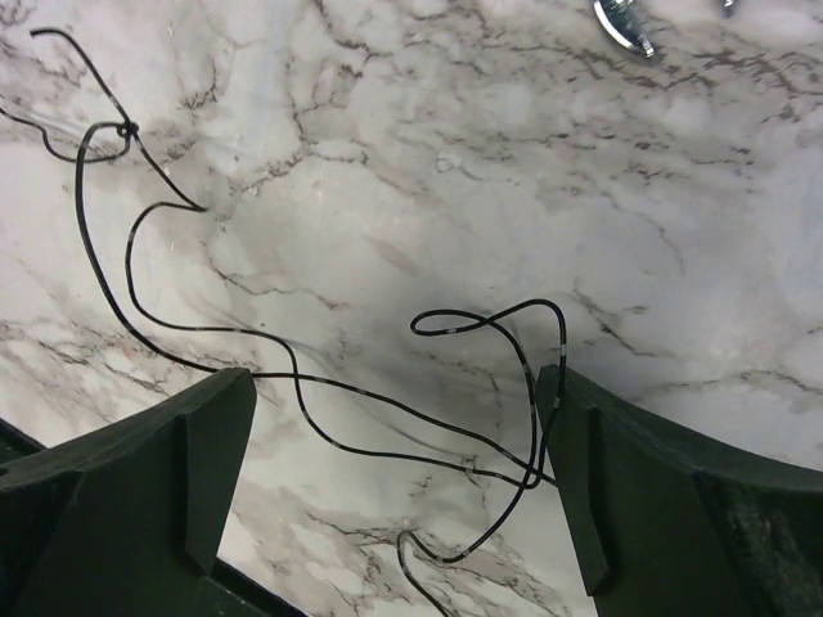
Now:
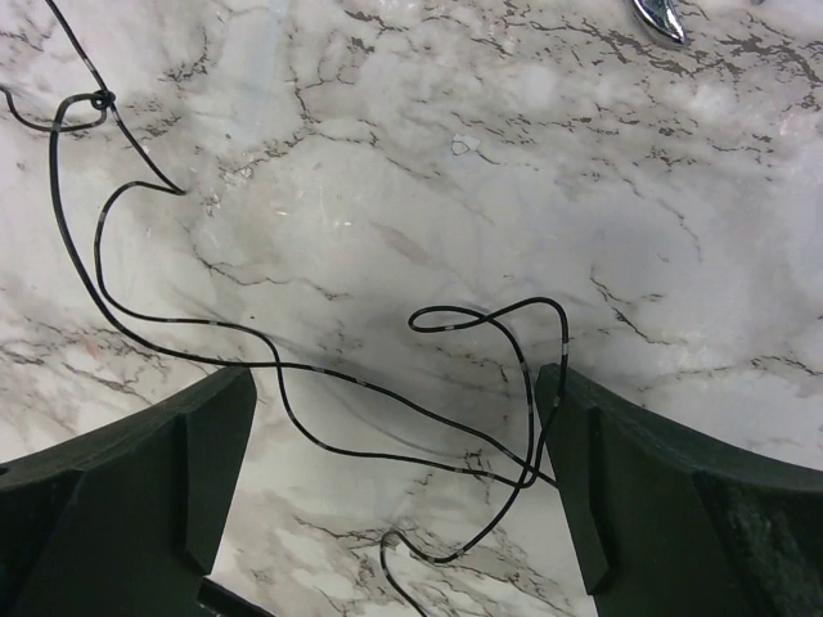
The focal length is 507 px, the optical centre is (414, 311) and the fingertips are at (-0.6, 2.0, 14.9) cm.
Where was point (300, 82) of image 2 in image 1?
[297, 107]
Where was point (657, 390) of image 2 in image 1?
[646, 401]
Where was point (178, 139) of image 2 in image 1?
[193, 161]
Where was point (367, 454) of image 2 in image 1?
[377, 453]
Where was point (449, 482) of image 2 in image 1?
[447, 486]
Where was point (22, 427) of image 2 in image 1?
[72, 420]
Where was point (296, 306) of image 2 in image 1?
[301, 314]
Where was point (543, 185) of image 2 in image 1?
[524, 200]
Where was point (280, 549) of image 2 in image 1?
[295, 543]
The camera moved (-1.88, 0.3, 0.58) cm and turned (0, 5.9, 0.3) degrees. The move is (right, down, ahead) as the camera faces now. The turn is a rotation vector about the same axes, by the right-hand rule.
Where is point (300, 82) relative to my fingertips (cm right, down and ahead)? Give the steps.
In image 1: (297, 107)
Lens distortion: small
Without the rotation = (297, 107) rotated by (0, -5.9, -0.3) degrees = (239, 102)
Parallax in x = 239 − 300 = -61 px
Pixels from centre = 239 − 414 = -175 px
Depth = (focal length × move right − pixels from centre × move ahead) / parallax = (507 × (-1.88) − (-175) × 0.58) / (-61) = (-953.16 − (-101.5)) / (-61) = -851.66 / (-61) = 14.0 cm
Right of the camera = (x − centre x) × depth / focal length = (300 − 414) × 14.0 / 507 = -3.1 cm
Down from the camera = (y − centre y) × depth / focal length = (82 − 311) × 14.0 / 507 = -6.3 cm
From the fingertips = (right, down, depth) − fingertips = (-3.1, -6.3, 14.0) − (-0.6, 2.0, 14.9) = (-2.5, -8.3, -0.9) cm
If I closed now, would that point be between the fingertips? no
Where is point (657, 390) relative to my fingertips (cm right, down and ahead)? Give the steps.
In image 1: (646, 401)
Lens distortion: small
Without the rotation = (646, 401) rotated by (0, -5.9, -0.3) degrees = (586, 396)
Parallax in x = 586 − 657 = -71 px
Pixels from centre = 586 − 414 = 172 px
Depth = (focal length × move right − pixels from centre × move ahead) / parallax = (507 × (-1.88) − 172 × 0.58) / (-71) = (-953.16 − 99.76) / (-71) = -1052.92 / (-71) = 14.8 cm
Right of the camera = (x − centre x) × depth / focal length = (657 − 414) × 14.8 / 507 = 7.1 cm
Down from the camera = (y − centre y) × depth / focal length = (390 − 311) × 14.8 / 507 = 2.3 cm
From the fingertips = (right, down, depth) − fingertips = (7.1, 2.3, 14.8) − (-0.6, 2.0, 14.9) = (7.7, 0.3, -0.1) cm
If I closed now, would that point be between the fingertips? no
